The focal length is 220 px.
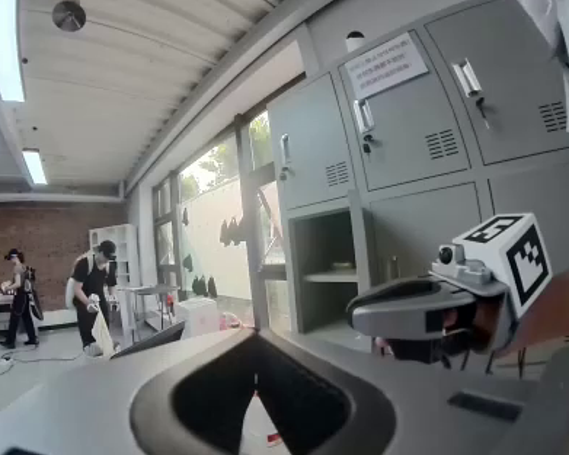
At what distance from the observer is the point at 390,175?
55.1 cm

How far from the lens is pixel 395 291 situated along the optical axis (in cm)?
20.9

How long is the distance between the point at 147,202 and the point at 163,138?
1632 mm

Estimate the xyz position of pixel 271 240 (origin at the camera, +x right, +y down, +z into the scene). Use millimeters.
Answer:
(-113, 115, 1920)

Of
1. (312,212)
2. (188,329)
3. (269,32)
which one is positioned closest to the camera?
(312,212)

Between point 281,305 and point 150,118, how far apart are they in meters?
2.485

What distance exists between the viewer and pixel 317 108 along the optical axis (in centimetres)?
67.6

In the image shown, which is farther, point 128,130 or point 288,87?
point 128,130

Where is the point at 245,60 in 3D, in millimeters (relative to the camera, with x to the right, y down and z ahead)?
(-266, -1296, 1429)

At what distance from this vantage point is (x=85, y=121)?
173.2 cm

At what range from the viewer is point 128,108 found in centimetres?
181.4

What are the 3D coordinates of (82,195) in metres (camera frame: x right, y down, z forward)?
(-3.732, -0.598, 3.053)

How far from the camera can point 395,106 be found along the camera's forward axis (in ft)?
1.726

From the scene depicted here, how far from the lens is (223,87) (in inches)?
66.44

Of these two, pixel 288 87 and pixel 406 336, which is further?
pixel 288 87

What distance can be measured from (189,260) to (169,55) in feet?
7.720

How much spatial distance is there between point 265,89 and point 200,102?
0.652 m

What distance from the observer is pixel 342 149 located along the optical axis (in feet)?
2.079

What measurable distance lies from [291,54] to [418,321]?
1768 millimetres

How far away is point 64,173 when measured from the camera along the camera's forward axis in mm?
2626

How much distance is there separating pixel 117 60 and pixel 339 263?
7.181ft

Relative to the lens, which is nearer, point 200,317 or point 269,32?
point 269,32

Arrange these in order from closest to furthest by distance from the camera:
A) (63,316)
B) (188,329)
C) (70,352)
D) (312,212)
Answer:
(312,212) → (188,329) → (70,352) → (63,316)
